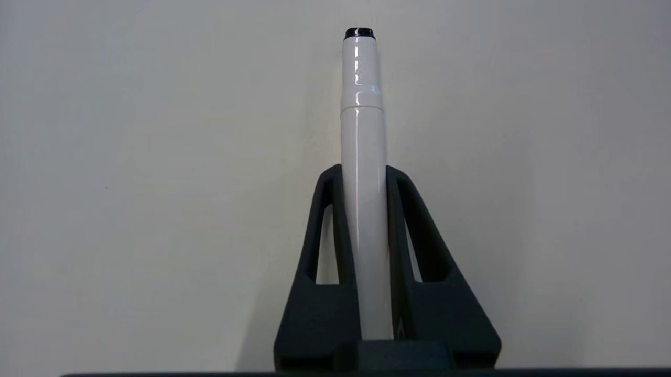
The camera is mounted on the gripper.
**Question:** How far does the camera sit from the point at (157, 279)?
**Answer:** Maybe 4.5 inches.

**Question:** please estimate depth for the point at (77, 259)
**Answer:** 4.6 inches, roughly.

**Question:** Checking: how far is the point at (24, 217) from my camera right now?
**Answer:** Roughly 4.8 inches from the viewpoint.

**Question:** Say how far the point at (24, 217) is from the point at (215, 263).
**Answer:** Around 2.9 inches, point to point.

**Question:** How far from the camera would you say the point at (215, 263) is?
**Answer:** I'd estimate 4.5 inches.

**Question:** From the camera, how far is the point at (179, 218)?
**Answer:** 4.7 inches from the camera.

